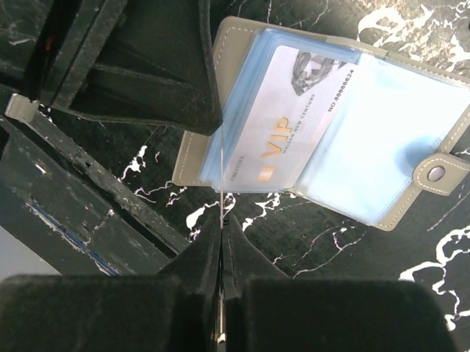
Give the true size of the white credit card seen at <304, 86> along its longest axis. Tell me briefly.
3.4 inches or so.
